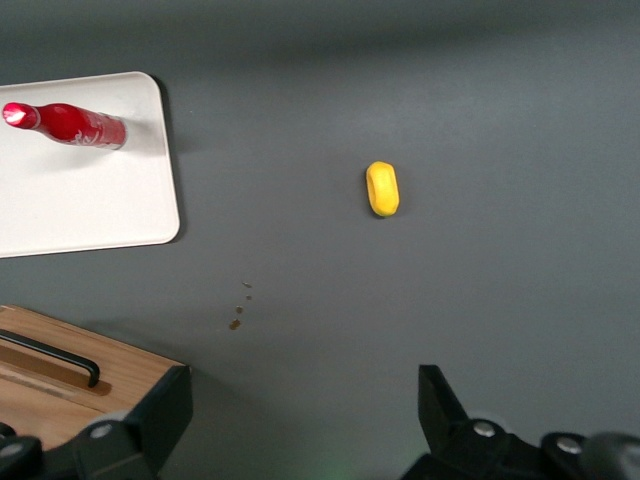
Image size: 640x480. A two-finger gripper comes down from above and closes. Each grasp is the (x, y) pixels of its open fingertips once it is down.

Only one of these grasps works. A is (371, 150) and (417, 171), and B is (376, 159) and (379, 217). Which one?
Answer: B

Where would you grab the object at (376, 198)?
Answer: [[361, 191], [401, 185]]

